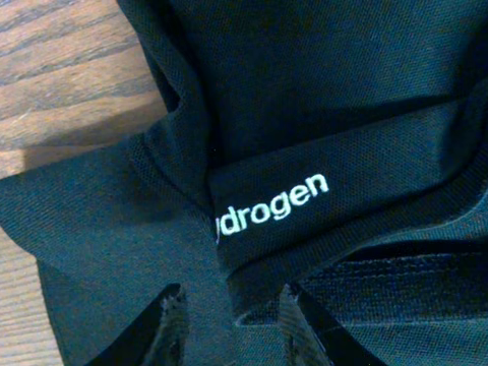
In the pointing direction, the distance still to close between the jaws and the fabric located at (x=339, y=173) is twenty-two millimetres.
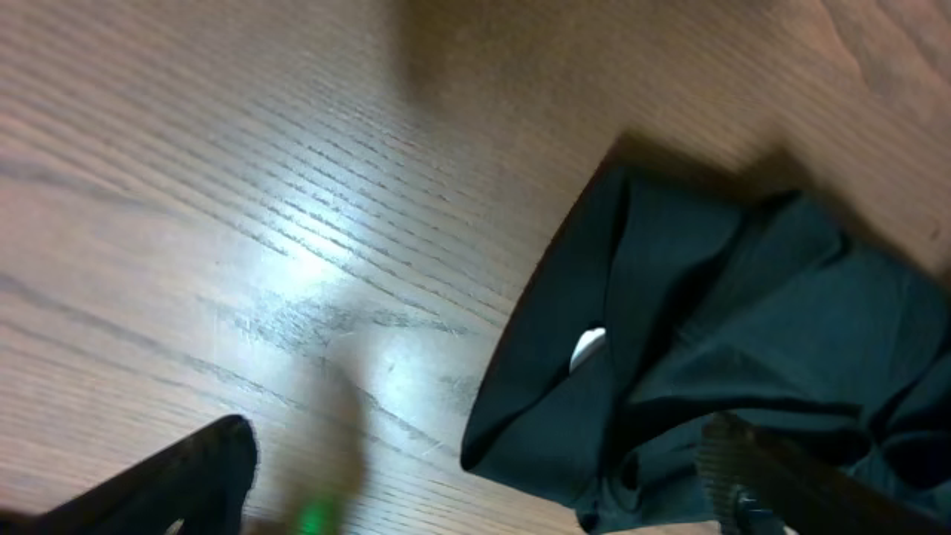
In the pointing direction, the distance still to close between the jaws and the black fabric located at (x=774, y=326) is one hundred twenty-two millimetres.
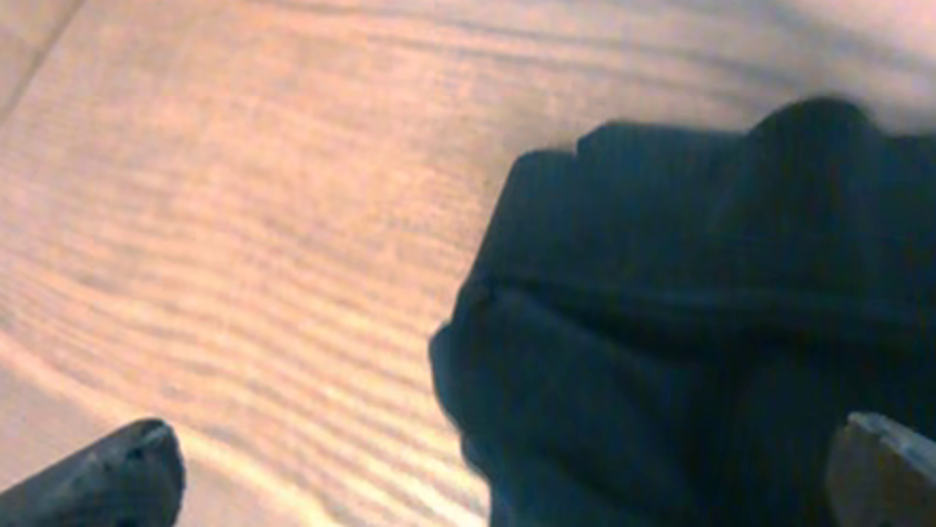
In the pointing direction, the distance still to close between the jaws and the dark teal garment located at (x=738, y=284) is one hundred fifteen millimetres.
